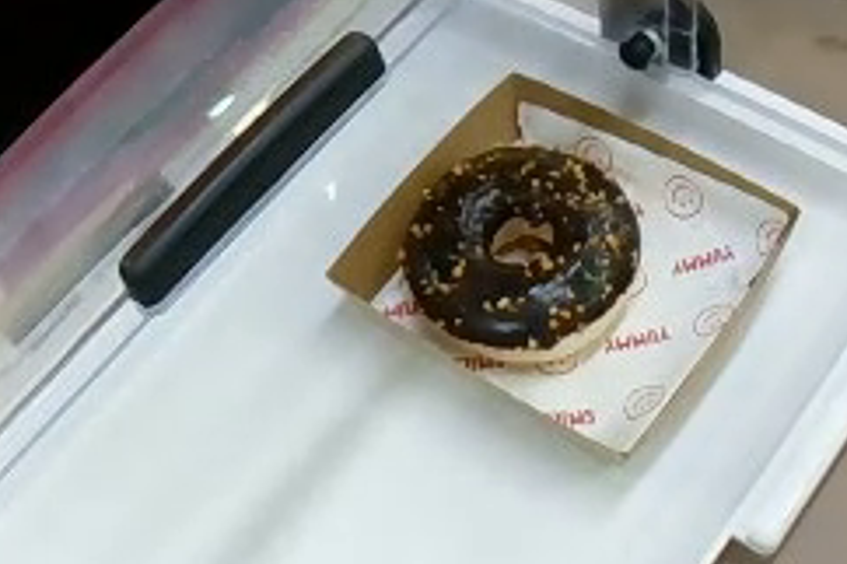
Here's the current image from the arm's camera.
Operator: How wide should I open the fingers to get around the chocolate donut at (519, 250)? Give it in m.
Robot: 0.09 meters
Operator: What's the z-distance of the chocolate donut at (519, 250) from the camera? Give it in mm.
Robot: 493 millimeters
